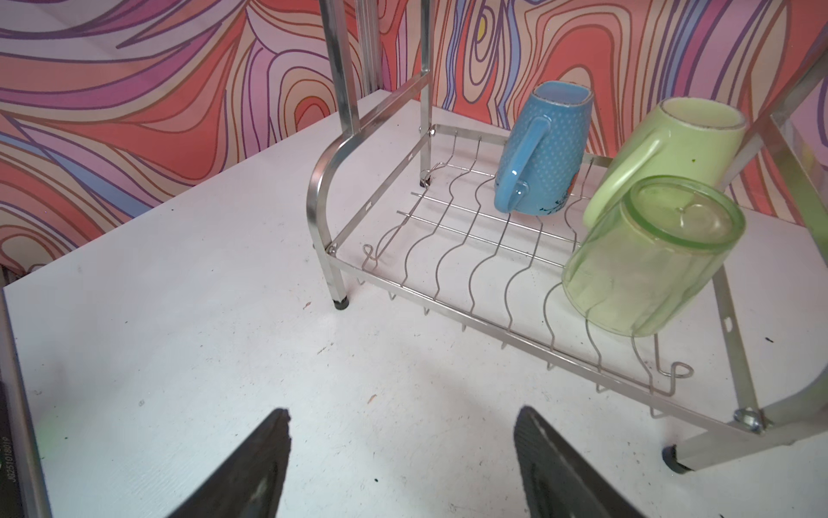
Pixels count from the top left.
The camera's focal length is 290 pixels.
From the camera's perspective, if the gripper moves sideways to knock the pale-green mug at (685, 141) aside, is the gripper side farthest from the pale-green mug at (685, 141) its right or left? left
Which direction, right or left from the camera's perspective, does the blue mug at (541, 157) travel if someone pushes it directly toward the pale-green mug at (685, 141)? right
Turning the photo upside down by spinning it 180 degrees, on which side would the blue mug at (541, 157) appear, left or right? left
